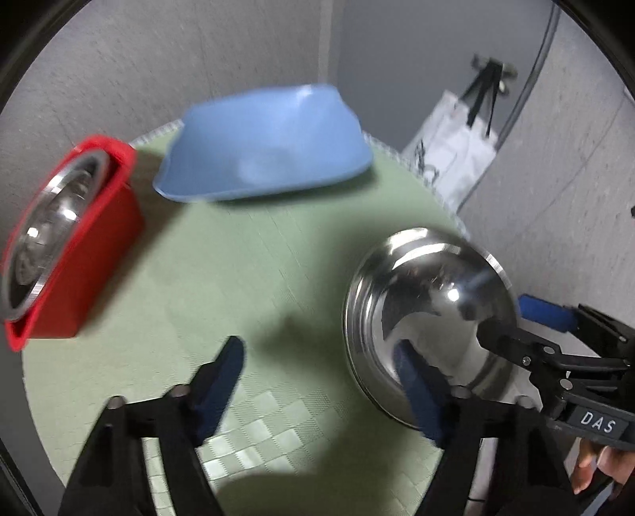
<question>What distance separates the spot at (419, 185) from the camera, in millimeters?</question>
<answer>325 mm</answer>
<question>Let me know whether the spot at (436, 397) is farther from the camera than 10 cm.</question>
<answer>no</answer>
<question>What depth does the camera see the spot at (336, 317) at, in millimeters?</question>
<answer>242 mm</answer>
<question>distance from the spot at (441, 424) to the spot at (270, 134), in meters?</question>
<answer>0.369 m</answer>
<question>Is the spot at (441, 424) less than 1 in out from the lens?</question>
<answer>no</answer>
